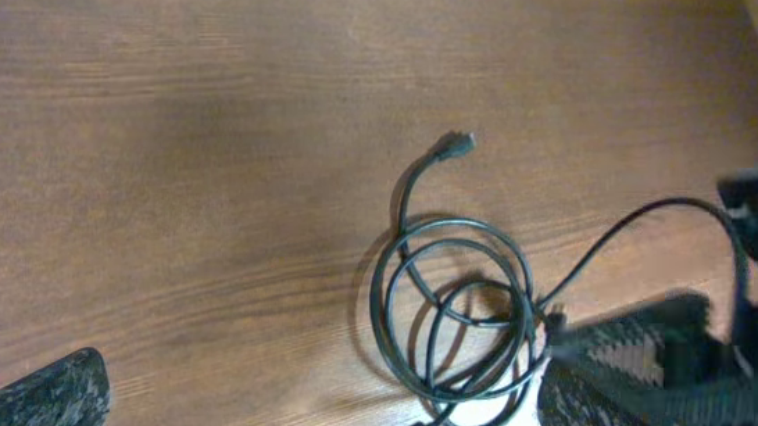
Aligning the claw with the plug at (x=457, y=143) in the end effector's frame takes 0.112 metres right and 0.046 metres down.
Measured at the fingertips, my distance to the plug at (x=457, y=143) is 0.347 metres.
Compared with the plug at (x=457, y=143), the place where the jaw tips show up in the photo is lower.
